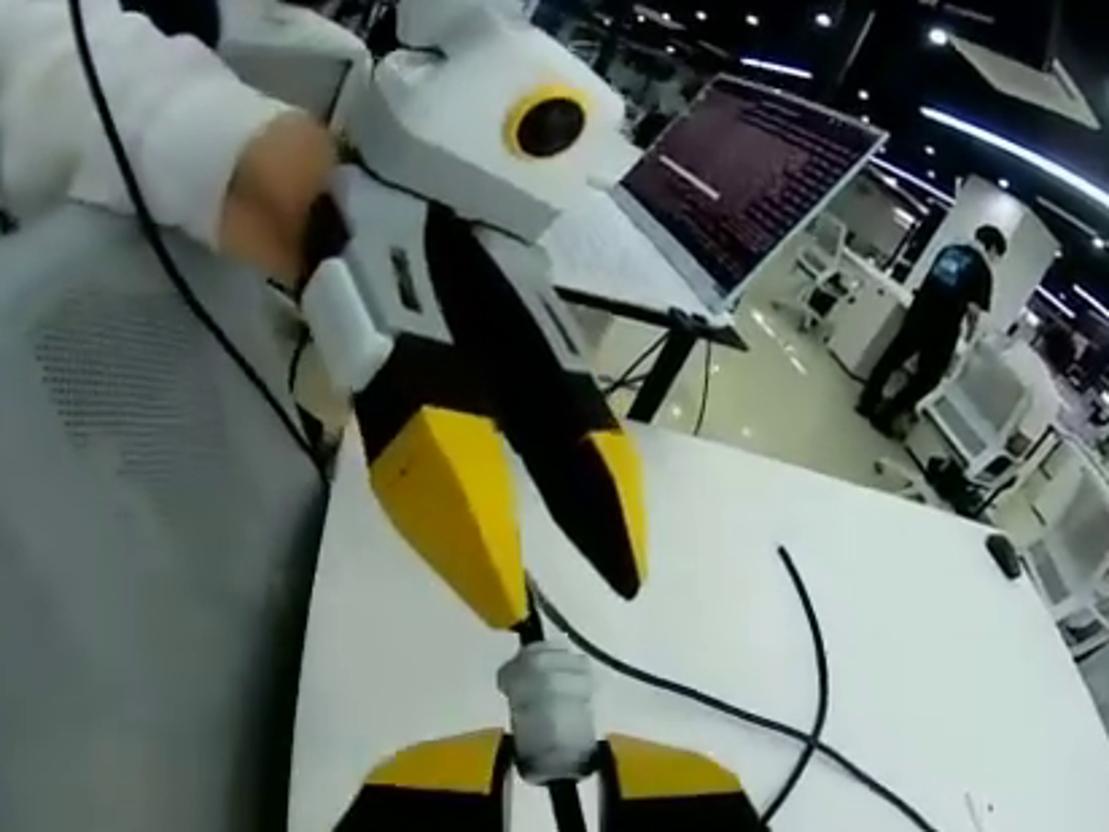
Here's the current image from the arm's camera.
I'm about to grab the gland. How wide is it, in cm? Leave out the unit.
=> 1.9
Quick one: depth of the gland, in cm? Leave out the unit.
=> 11.9
